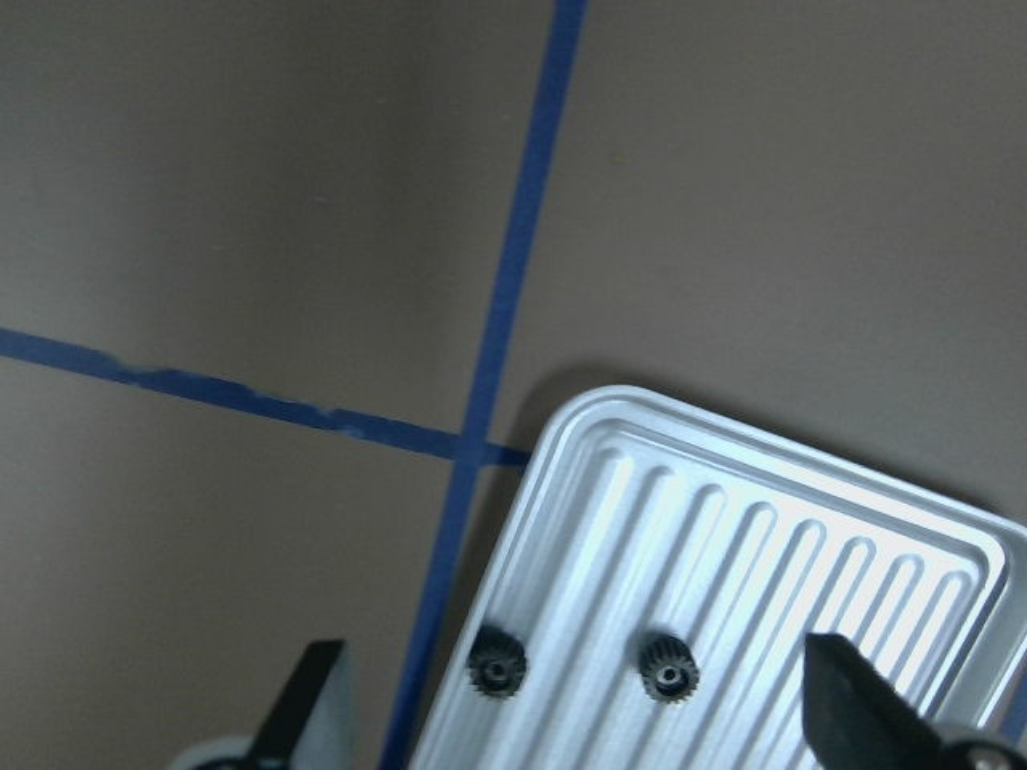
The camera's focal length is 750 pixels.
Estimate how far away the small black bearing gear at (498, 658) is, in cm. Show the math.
Actual size ≈ 2.3 cm
Edges: (483, 693), (509, 635)
Size in pixels = sqrt((509 - 483)^2 + (693 - 635)^2) = 64 px
Distance from the camera = focal length * actual size / size in pixels = 750 * 2.3 / 64 = 27.0 cm
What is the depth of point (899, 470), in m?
0.274
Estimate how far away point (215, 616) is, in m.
0.288
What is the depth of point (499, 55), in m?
0.246
